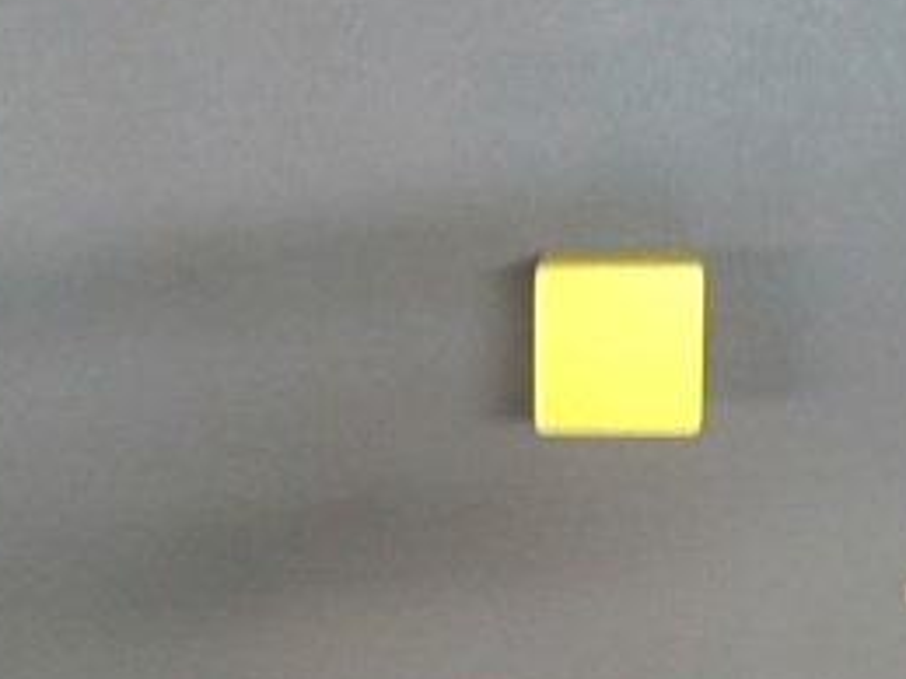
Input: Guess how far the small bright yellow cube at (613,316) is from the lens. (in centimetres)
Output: 39.4 centimetres.
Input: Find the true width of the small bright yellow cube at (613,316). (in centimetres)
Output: 4.8 centimetres.
